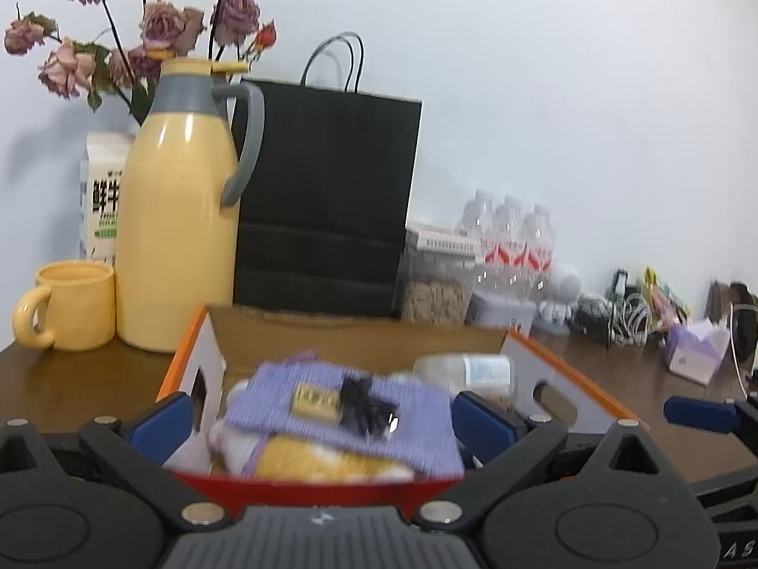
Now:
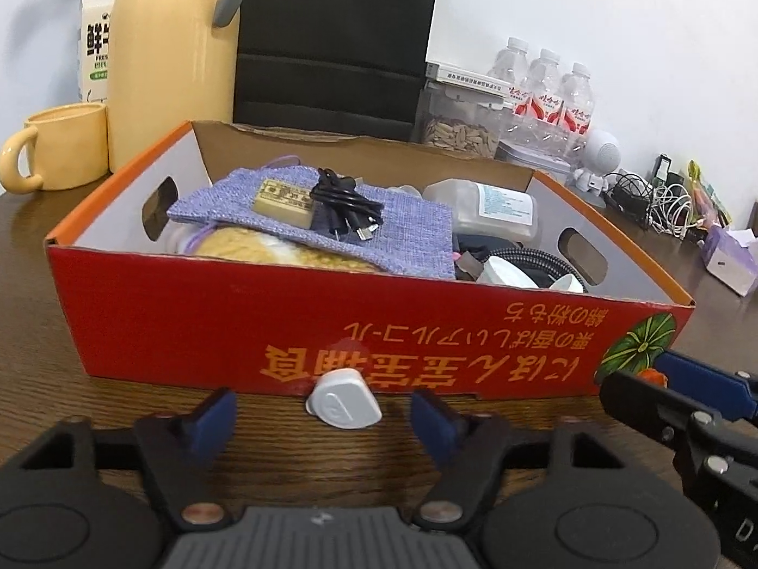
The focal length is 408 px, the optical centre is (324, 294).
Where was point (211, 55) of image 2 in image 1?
[218, 235]
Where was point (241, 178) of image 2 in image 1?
[271, 374]
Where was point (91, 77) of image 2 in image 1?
[95, 234]
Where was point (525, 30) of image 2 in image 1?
[490, 173]
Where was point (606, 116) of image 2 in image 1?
[567, 246]
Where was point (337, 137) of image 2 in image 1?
[338, 320]
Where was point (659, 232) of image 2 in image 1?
[622, 345]
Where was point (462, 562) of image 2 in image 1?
on the gripper
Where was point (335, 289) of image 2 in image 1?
[384, 493]
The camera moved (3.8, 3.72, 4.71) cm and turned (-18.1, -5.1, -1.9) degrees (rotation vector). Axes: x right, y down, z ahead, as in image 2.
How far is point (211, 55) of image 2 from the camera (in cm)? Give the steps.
Same point in image 1: (218, 235)
Lens distortion: too large to triangulate
Depth ≈ 33.0 cm
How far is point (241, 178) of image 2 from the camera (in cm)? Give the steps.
Same point in image 1: (271, 374)
Lens distortion: small
Corrected for the turn = (271, 374) rotated by (18.1, 5.1, 1.9) degrees = (308, 243)
Parallax in x = 308 - 241 = 67 px
Pixels from centre = 308 - 324 = -16 px
Depth = (focal length · move right - pixels from centre · move ahead) / parallax = (408 · 3.8 - (-16) · 4.71) / 67 = (1550.4 - (-75.36)) / 67 = 1625.76 / 67 = 24.3 cm
